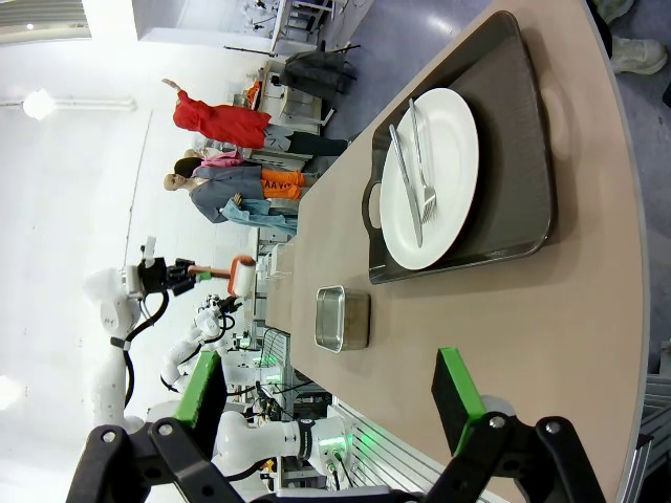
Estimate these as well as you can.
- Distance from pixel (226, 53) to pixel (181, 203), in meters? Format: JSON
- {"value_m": 2.00}
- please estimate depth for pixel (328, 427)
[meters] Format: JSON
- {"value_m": 1.10}
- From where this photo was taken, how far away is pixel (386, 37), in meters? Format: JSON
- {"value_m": 2.98}
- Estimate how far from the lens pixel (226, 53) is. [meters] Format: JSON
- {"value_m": 4.18}
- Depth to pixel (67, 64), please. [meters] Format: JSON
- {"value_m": 3.48}
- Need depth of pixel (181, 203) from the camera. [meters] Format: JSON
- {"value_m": 4.53}
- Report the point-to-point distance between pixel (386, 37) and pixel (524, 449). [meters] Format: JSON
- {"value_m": 3.55}
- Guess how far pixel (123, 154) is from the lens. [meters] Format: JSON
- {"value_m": 4.25}
